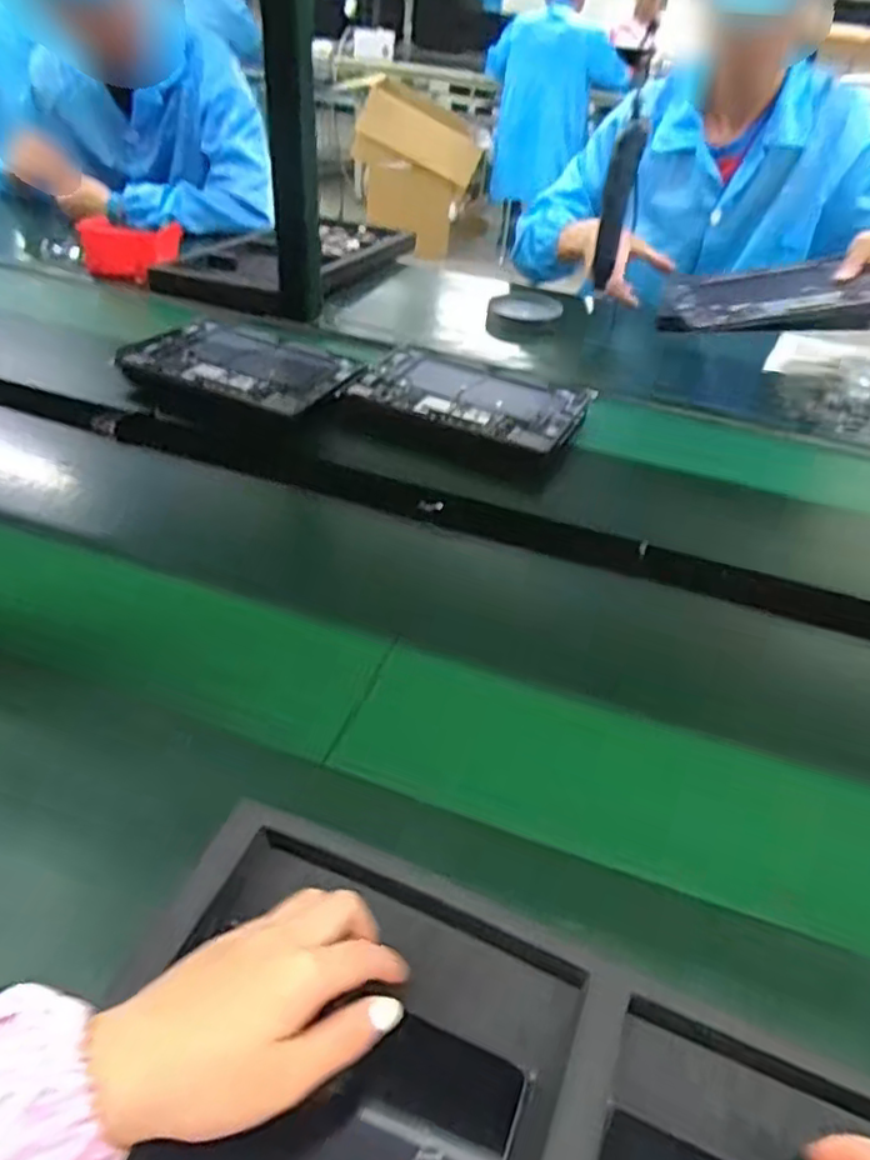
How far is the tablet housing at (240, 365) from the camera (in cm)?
88.3
